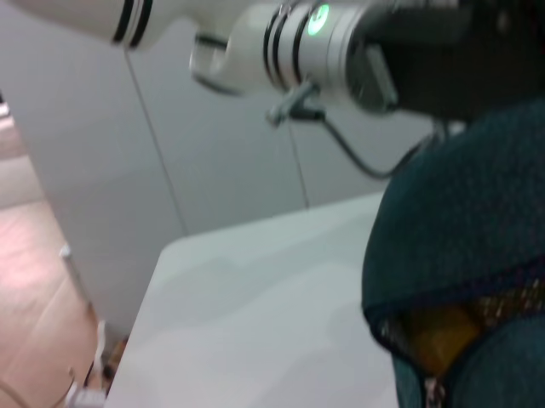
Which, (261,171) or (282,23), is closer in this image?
(282,23)

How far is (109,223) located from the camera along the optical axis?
134.2 centimetres

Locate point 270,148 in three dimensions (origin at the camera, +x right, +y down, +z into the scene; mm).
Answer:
(-18, -133, 1201)

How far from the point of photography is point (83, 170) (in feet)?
4.130

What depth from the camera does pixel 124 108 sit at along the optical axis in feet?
3.846

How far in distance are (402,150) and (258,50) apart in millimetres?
903

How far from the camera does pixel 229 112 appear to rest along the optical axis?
1.163 m

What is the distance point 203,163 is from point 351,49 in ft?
3.216

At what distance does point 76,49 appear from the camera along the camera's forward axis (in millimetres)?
1114

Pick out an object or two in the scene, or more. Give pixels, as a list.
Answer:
- bag (469,238)

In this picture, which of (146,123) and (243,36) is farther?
(146,123)

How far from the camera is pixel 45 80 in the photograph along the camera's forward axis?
1151 millimetres

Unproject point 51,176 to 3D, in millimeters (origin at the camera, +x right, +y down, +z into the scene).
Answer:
(-554, -71, 1272)

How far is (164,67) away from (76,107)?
0.233 meters

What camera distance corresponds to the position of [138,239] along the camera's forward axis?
4.478ft

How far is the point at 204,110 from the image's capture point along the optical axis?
45.79 inches

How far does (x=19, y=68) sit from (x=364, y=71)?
107.9cm
